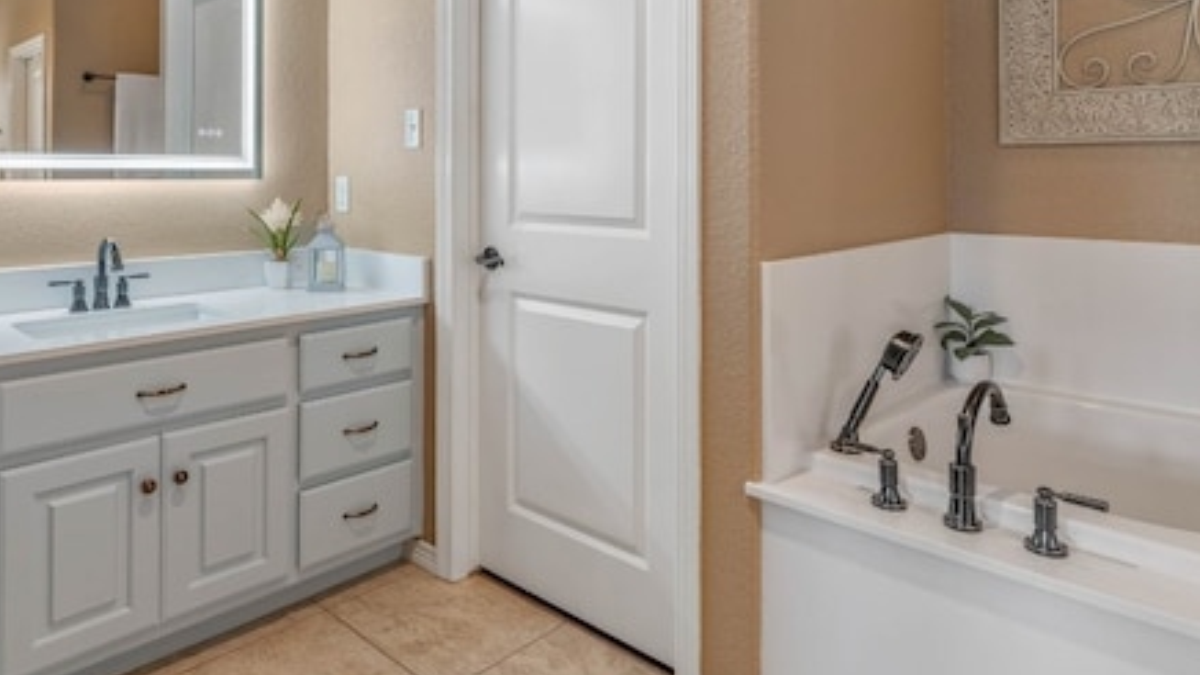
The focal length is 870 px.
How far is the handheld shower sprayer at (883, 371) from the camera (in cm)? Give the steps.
Opposite edges: (919, 334), (853, 455)
Physical size: about 28.8 cm
Apparent size = sqrt((919 - 853)^2 + (455 - 334)^2) = 138 px
Depth = focal length * physical size / apparent size = 870 * 28.8 / 138 = 181.6 cm
